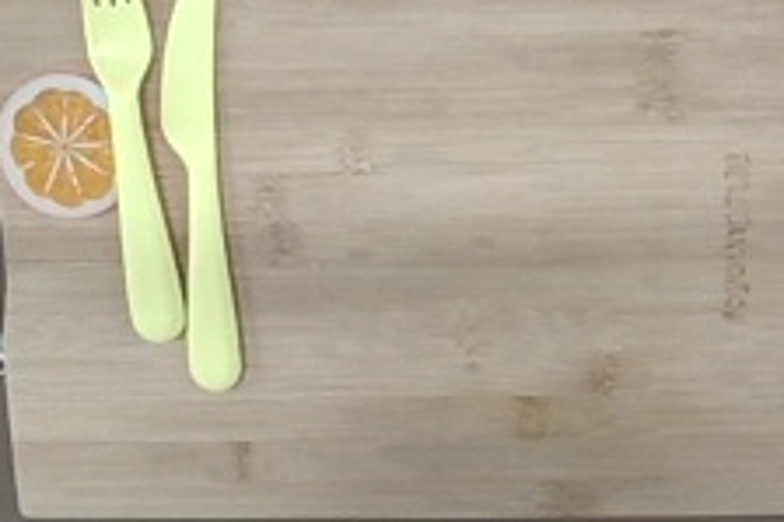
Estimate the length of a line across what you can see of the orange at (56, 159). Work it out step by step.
Actual span ≈ 5.6 cm
Opposite edges: (56, 75), (56, 215)
Apparent span = 215 - 75 = 140 px
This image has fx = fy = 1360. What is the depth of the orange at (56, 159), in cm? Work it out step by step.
Distance from the camera = focal length × actual span / apparent span = 1360 × 5.6 / 140 = 54.4 cm
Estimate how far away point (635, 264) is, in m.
0.547
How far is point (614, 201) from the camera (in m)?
0.542
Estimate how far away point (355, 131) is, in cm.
53.8
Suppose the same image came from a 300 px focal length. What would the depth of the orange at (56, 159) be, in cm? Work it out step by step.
Distance from the camera = focal length × actual span / apparent span = 300 × 5.6 / 140 = 12.0 cm
